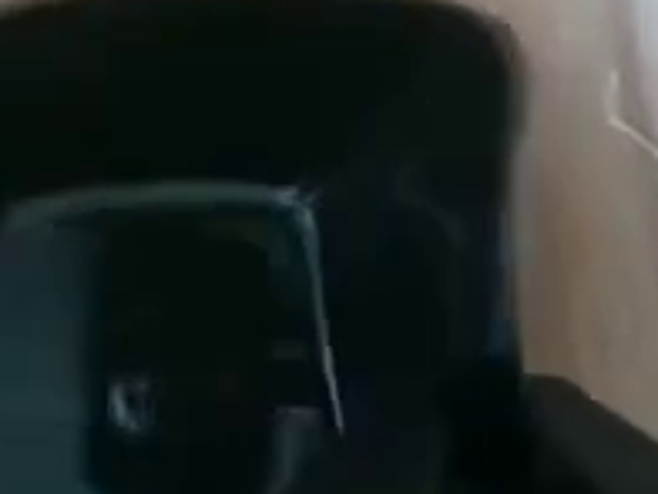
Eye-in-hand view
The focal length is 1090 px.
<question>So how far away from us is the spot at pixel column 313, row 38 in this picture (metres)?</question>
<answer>0.117 m</answer>
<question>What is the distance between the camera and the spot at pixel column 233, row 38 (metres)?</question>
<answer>0.118 m</answer>
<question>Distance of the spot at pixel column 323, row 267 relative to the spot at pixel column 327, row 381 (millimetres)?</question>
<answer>12 mm</answer>
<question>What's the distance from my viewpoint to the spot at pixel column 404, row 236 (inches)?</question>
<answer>4.6 in</answer>
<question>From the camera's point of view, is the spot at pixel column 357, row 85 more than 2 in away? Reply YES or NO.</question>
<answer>YES</answer>
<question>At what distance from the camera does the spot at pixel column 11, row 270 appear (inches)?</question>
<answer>4.7 in</answer>
